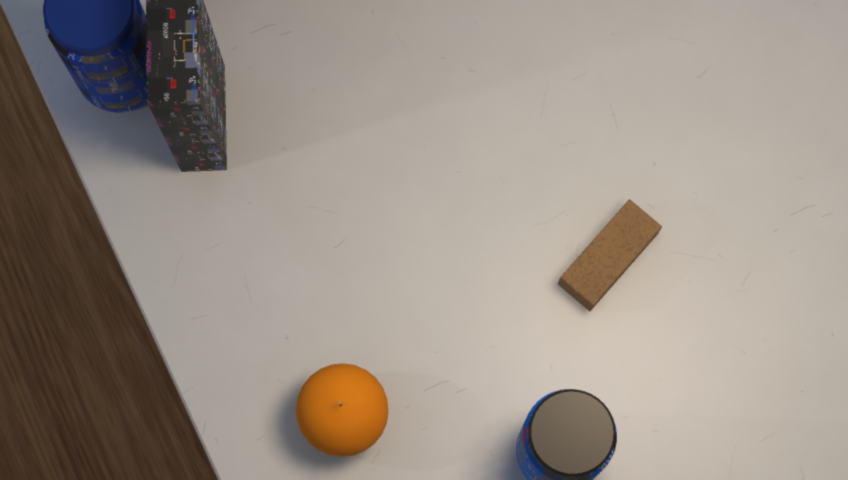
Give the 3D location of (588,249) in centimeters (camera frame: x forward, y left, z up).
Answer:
(142.7, -12.5, -0.7)

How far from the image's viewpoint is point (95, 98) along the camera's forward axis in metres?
1.444

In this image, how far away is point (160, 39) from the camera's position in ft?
4.235

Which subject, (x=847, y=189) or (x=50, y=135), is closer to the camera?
(x=847, y=189)

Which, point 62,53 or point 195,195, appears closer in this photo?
point 62,53

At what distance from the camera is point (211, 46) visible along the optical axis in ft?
4.535

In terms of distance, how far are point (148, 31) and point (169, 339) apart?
264 mm

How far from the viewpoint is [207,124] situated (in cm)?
134.1

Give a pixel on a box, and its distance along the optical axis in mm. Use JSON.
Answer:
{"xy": [186, 83], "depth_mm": 1284}

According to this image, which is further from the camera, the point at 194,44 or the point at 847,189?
the point at 847,189

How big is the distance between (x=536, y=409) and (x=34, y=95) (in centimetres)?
103.9

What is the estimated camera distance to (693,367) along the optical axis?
1437 millimetres

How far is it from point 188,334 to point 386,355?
152 mm

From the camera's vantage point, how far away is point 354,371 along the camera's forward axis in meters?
1.383

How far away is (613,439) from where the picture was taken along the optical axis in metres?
1.302

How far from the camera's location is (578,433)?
130.2 centimetres

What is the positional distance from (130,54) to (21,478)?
835mm

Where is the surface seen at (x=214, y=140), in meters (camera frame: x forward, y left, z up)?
(1.383, 0.154, 0.073)
